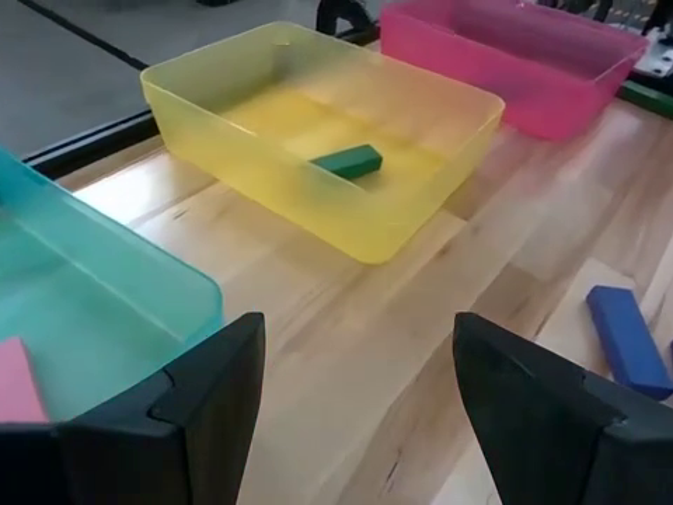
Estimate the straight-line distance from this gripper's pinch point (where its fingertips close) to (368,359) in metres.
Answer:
0.171

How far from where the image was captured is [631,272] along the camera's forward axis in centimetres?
34.3

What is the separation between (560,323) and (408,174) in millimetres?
178

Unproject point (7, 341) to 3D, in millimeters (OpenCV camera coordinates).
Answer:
(-180, 49, 241)

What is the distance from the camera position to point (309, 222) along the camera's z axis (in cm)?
34.0

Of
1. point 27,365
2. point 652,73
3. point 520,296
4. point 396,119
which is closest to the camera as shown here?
point 27,365

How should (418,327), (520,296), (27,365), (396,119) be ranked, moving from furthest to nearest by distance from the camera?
(396,119)
(520,296)
(418,327)
(27,365)

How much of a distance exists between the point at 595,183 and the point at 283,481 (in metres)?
0.376

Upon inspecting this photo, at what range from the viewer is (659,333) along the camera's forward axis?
30.4cm

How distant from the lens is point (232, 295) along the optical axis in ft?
0.989

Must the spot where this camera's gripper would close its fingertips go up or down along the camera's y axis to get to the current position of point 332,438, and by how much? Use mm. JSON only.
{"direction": "down", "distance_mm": 79}

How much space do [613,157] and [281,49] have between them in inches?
13.97

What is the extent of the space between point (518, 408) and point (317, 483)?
0.174 metres

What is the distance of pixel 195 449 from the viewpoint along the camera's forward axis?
61mm

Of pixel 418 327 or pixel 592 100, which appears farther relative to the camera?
pixel 592 100

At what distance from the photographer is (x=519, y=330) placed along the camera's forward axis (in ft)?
0.977

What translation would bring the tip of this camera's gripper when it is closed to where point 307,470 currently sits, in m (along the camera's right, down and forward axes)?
(-0.021, 0.090, 0.118)

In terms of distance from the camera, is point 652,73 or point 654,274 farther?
point 652,73

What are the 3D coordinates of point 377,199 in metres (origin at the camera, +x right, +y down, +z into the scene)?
(0.025, -0.033, 0.284)

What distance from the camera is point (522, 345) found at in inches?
3.43

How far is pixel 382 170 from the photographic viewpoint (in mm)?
409

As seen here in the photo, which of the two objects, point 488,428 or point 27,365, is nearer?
point 488,428

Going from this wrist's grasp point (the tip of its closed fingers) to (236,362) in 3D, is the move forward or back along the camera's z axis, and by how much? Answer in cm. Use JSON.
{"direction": "back", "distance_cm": 3.1}

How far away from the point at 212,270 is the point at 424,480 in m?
0.188

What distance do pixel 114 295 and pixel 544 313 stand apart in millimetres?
286

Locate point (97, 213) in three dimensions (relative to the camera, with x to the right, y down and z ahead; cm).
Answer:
(-13.4, -2.2, 25.0)

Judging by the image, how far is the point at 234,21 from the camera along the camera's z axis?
3107 millimetres
